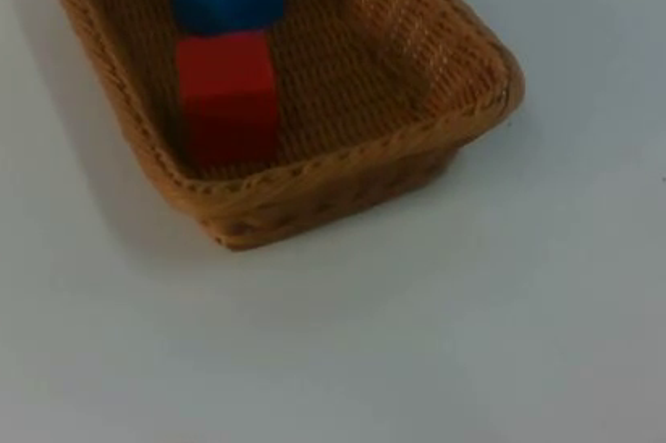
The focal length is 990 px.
<question>How far off is the basket seen at [328, 194] from the red cube seen at [227, 97] (millimeters)? Roughly is fine.</question>
<answer>~73 mm</answer>
<question>how wide is the red cube seen at [227, 97], more than 20 mm? (yes/no)</question>
<answer>yes</answer>
